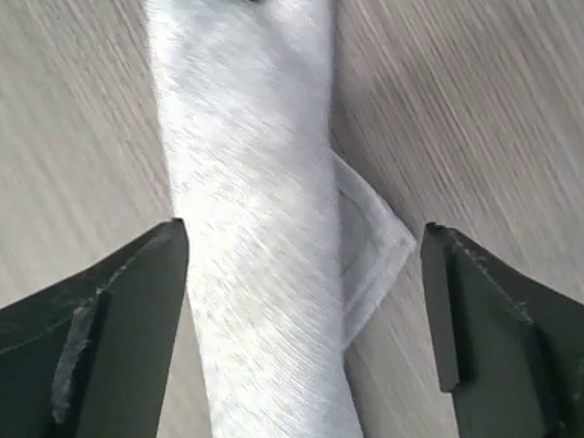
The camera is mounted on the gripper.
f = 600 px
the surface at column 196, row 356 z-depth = 10.2 inches
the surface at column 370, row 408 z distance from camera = 9.9 inches
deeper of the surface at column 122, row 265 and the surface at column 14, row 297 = the surface at column 14, row 297
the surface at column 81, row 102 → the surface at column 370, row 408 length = 6.8 inches
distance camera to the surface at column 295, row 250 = 8.7 inches
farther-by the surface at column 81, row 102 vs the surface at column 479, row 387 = 5.3 inches
